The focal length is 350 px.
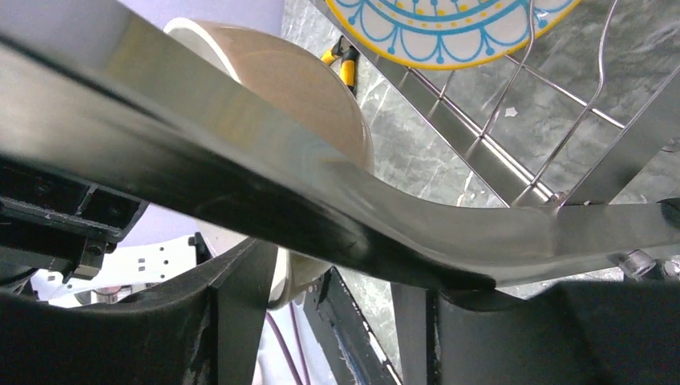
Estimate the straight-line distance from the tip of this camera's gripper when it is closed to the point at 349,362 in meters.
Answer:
0.315

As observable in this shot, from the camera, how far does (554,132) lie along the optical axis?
19.0 centimetres

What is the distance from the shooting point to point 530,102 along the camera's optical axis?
0.665 ft

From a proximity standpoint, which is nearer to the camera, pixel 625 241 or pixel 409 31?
pixel 625 241

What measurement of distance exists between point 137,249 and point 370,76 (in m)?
0.358

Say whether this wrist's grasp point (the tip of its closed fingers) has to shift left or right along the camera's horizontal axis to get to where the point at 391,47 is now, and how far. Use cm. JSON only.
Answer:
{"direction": "right", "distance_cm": 2.6}

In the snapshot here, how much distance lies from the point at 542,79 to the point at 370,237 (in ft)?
0.600

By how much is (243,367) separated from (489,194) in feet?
0.651

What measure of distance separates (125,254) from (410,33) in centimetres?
44.3

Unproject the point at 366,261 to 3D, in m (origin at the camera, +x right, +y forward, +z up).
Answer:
(0.004, 0.068, -0.014)

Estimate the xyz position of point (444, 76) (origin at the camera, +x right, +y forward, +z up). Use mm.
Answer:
(75, 264, 87)

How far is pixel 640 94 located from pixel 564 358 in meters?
0.178

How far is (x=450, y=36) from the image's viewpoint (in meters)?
0.157

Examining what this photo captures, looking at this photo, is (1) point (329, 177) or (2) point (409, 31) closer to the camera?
(1) point (329, 177)

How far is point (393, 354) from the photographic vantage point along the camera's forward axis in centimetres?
7.4

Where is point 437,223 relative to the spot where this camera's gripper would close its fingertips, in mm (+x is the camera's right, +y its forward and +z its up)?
(26, -71, 11)

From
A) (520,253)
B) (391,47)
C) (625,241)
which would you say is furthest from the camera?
(391,47)

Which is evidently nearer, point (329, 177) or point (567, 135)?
point (329, 177)

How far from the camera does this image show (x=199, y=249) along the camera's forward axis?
45.4cm

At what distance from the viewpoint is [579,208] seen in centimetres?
11.3

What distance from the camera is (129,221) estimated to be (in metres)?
0.173

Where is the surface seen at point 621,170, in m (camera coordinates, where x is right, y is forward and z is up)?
(0.086, 0.108, 0.006)

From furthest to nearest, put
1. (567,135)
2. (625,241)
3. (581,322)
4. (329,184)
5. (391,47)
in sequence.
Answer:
1. (567,135)
2. (391,47)
3. (625,241)
4. (329,184)
5. (581,322)

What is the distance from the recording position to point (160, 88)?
46mm

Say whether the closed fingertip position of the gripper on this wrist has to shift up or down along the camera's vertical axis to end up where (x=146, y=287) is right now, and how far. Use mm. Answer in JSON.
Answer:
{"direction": "down", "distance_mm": 104}

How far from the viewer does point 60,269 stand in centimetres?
16.1

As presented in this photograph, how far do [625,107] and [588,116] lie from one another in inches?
0.62
